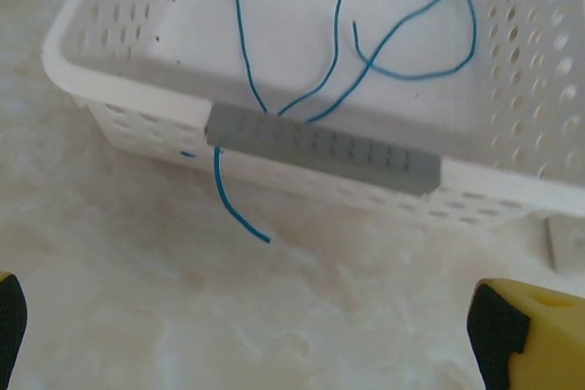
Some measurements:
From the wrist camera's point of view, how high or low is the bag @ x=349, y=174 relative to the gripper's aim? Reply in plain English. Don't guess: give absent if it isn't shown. absent
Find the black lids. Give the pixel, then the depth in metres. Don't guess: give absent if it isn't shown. absent
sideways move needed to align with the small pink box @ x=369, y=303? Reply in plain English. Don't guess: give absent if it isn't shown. absent
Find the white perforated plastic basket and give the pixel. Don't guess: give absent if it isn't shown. x=113, y=29
